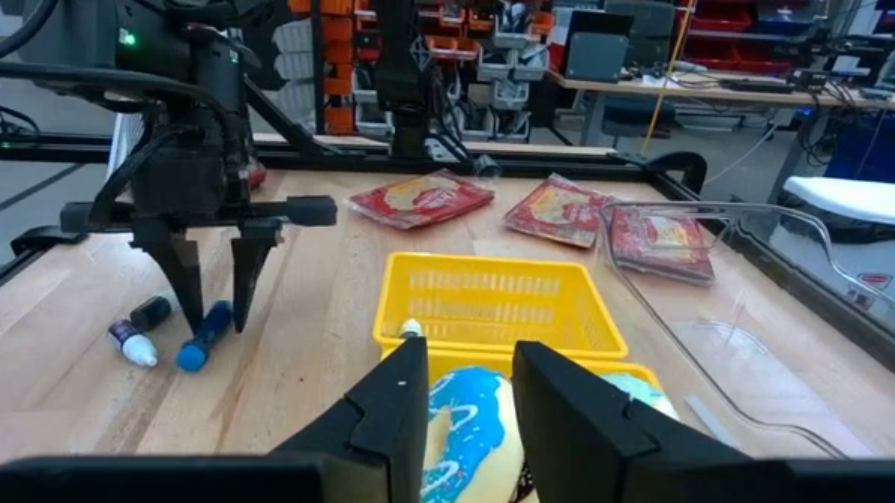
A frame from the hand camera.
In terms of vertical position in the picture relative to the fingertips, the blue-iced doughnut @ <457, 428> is further down.
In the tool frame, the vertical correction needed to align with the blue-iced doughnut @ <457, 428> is 3 inches down.
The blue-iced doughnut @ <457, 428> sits 5 inches from the gripper's fingertips.
